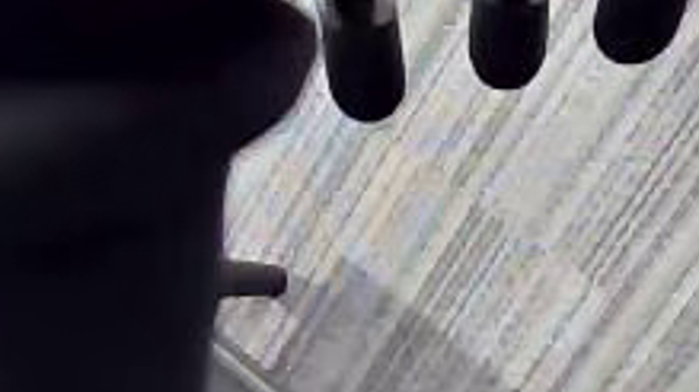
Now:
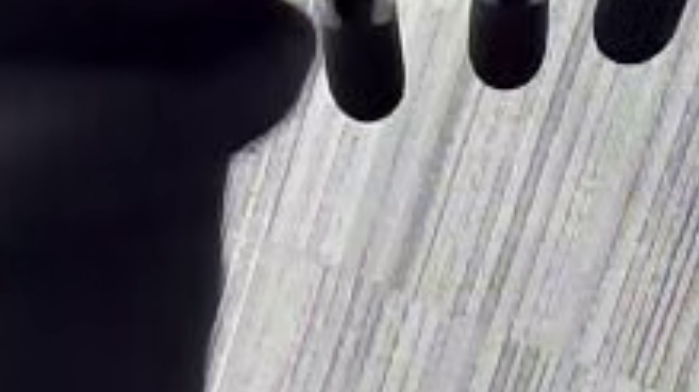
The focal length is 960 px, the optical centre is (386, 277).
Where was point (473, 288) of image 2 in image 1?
[456, 147]
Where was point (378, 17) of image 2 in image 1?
on the gripper
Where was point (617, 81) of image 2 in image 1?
out of view
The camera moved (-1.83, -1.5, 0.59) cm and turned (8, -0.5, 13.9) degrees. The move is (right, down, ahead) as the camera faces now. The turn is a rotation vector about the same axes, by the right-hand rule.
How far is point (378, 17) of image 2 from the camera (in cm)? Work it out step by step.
In image 1: it moves with the camera, so can't triangulate
Depth by eye ≈ 15.7 cm
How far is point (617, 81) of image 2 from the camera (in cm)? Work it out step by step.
In image 1: out of view, so can't triangulate
Depth by eye ≈ 62.6 cm
